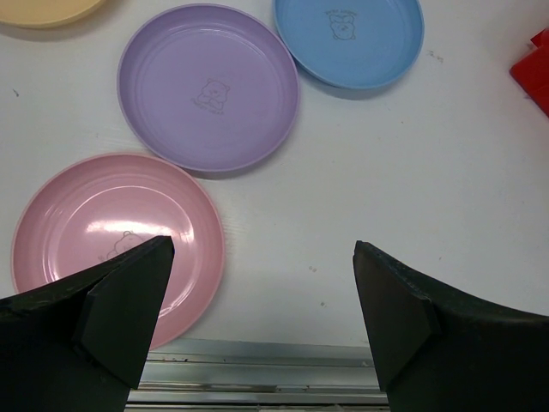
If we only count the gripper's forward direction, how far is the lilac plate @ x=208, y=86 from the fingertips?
About 10.9 inches along the axis.
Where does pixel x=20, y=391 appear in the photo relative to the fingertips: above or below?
In the photo, pixel x=20, y=391 is below the fingertips.
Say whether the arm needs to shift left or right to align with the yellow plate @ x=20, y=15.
I'm going with left.
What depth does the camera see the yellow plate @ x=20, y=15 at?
The camera is 14.1 inches from the yellow plate @ x=20, y=15.
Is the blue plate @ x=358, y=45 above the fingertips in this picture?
Yes.
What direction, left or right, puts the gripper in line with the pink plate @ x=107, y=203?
Hmm, left.
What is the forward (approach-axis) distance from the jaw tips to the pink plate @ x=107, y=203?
5.6 inches forward.
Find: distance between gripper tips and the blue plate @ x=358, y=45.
Looks like 15.2 inches.
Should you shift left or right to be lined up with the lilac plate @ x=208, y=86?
Easy: left.
